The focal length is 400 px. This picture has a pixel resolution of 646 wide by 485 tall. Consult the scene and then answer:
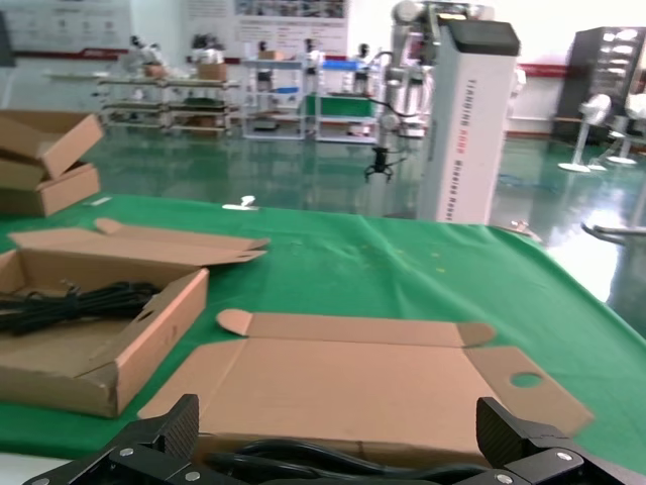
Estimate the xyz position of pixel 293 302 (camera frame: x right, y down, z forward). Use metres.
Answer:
(-0.037, 0.070, 0.472)

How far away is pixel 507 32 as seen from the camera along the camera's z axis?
1394 mm

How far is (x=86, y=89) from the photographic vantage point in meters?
3.884

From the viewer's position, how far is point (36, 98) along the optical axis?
385.0cm

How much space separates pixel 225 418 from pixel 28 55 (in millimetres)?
4876

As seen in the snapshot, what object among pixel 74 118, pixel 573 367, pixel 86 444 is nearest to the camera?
pixel 86 444

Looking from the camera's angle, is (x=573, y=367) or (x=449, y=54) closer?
(x=573, y=367)

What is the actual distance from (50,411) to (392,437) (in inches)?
10.32

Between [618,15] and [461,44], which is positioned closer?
[461,44]

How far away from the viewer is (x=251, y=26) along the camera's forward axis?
4.117m

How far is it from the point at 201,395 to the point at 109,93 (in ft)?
14.702

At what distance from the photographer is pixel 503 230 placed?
733 millimetres

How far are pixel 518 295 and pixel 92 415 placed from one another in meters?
0.489

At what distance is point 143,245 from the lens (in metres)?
0.526

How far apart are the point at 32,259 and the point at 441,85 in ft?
4.745

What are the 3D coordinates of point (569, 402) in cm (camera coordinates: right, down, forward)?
(20.0, 13.0, 32.0)

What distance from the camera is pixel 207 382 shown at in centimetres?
32.0

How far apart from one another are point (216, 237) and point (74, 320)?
0.817 feet

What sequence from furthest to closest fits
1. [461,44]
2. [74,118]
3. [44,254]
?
[461,44], [74,118], [44,254]

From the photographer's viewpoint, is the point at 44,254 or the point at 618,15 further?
the point at 618,15

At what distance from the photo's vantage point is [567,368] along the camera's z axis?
384 mm

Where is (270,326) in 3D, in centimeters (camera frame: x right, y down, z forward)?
(-5.8, 8.8, 42.0)

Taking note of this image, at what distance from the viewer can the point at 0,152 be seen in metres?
0.620
